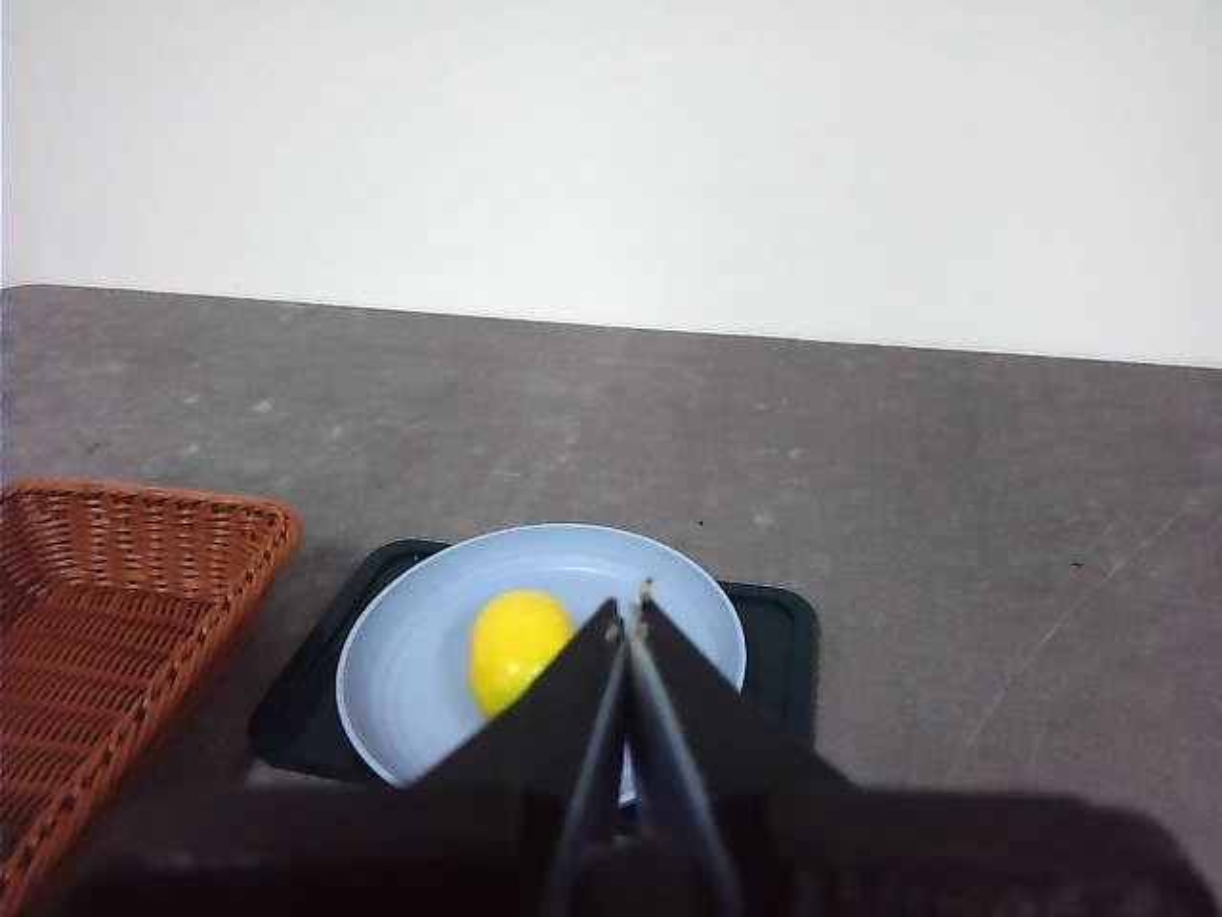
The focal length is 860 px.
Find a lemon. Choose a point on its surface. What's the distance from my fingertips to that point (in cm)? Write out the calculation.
Where the fingertips would meet: pixel (633, 662), depth ≈ 12.3 cm
Lemon: pixel (520, 648), depth ≈ 38.9 cm
Ahead = object depth - fingertip depth = 38.9 - 12.3 = 26.6 cm
Right of the fingertips ≈ -4.9 cm
Down from the fingertips ≈ 5.8 cm
Distance = sqrt(ahead^2 + right^2 + down^2) = sqrt(26.6^2 + (-4.9)^2 + 5.8^2) = 27.7 cm
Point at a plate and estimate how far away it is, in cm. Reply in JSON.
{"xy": [413, 667], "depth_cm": 44.2}
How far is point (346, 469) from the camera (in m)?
0.623
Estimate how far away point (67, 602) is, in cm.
49.1
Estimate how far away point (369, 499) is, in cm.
59.0
